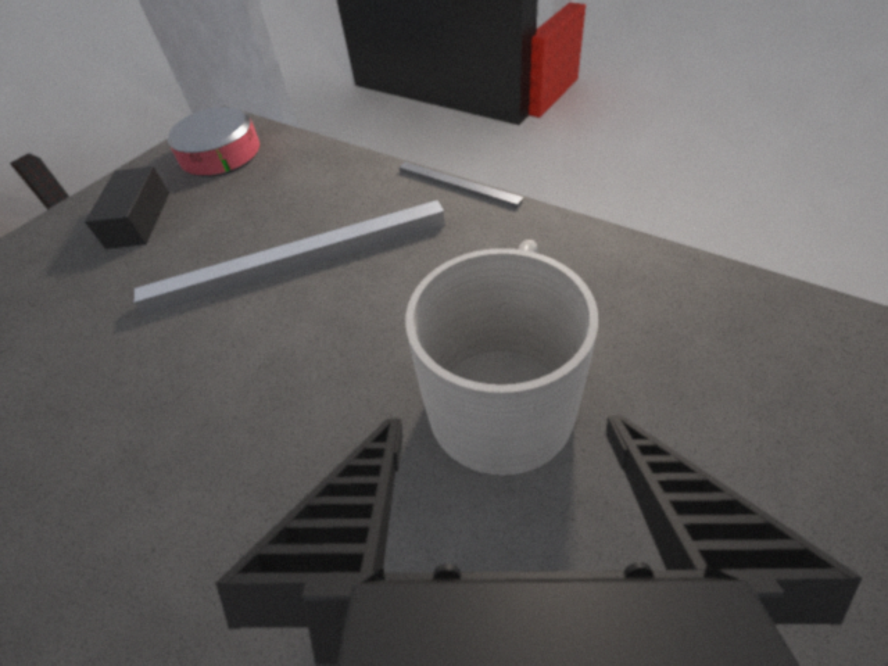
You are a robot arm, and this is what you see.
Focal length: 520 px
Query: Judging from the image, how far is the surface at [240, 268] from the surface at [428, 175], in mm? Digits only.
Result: 193
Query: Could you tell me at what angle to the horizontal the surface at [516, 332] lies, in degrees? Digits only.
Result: 88
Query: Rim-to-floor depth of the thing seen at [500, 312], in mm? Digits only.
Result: 87
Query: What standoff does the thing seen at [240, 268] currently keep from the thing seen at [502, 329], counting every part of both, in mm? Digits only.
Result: 122
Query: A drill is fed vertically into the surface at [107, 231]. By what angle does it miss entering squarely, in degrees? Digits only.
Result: 90
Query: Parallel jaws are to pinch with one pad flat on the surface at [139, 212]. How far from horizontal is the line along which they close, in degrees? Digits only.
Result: 1
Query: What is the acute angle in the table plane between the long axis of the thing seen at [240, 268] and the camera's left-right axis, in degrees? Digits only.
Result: 20
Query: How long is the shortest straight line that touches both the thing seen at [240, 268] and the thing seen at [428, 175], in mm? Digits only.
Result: 39
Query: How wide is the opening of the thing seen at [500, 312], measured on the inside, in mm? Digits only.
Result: 88
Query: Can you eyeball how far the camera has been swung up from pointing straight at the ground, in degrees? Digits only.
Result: 40
